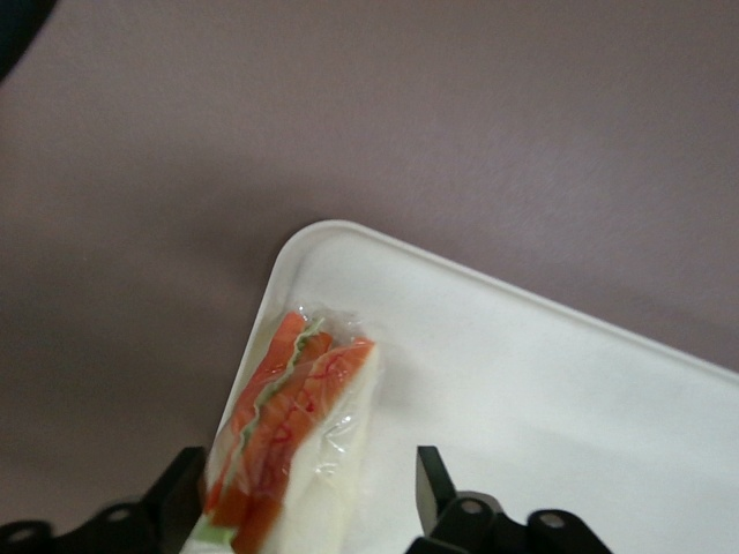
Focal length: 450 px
Question: What is the depth value of the spot at pixel 372,165 in cm?
Answer: approx. 24 cm

Question: More than 10 cm between the camera and the spot at pixel 706,453?
Answer: yes

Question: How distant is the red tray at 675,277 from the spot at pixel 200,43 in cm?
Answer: not found

